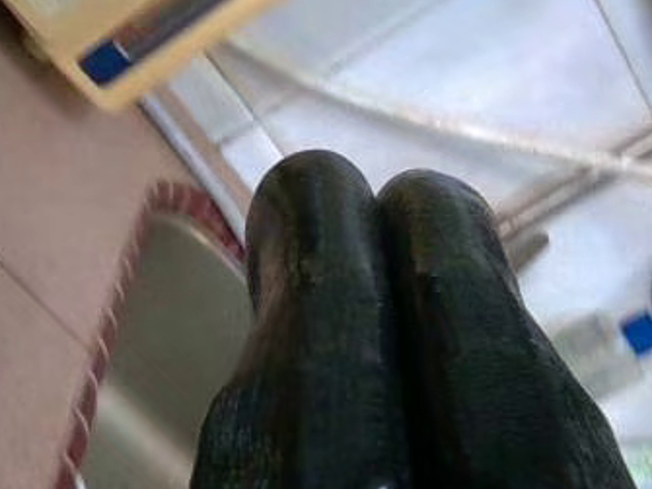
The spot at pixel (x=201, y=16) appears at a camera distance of 0.323 m.
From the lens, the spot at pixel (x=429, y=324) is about 0.070 m away.
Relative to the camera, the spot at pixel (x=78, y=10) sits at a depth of 0.322 m.
